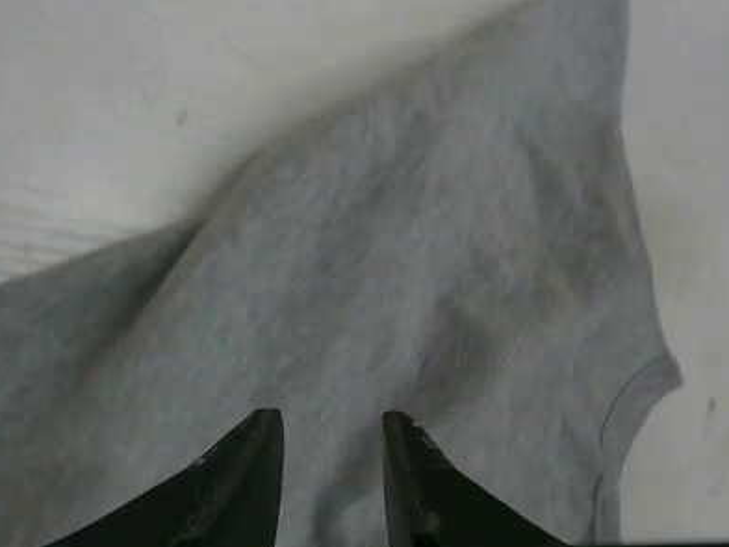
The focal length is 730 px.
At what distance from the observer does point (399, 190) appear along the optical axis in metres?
0.265

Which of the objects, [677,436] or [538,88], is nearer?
[538,88]

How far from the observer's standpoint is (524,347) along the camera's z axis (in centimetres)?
29.0

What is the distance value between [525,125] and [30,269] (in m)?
0.213

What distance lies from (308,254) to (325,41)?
8.9 centimetres

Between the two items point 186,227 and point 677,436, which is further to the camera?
point 677,436

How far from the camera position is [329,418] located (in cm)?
23.5

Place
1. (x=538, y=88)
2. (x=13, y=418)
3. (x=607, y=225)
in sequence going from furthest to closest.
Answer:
1. (x=607, y=225)
2. (x=538, y=88)
3. (x=13, y=418)

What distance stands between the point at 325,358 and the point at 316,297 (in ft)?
0.066

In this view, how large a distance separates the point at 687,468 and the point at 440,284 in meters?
0.218

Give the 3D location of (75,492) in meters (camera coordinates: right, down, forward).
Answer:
(-0.078, 0.059, 0.187)

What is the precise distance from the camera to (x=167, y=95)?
0.230m

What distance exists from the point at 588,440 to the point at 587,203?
11.2 centimetres

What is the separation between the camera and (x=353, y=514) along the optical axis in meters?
0.241

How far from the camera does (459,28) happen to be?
12.62 inches

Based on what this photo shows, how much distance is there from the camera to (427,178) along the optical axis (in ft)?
0.905

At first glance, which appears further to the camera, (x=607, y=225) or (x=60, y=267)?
(x=607, y=225)

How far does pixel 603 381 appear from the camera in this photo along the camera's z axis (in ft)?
1.141

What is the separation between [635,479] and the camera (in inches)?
13.97

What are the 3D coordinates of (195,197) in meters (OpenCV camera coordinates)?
(-0.053, -0.024, 0.230)

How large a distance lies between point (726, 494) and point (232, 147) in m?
0.346

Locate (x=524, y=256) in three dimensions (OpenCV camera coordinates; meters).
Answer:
(0.067, -0.007, 0.307)

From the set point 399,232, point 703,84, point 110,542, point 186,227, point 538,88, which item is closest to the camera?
point 110,542
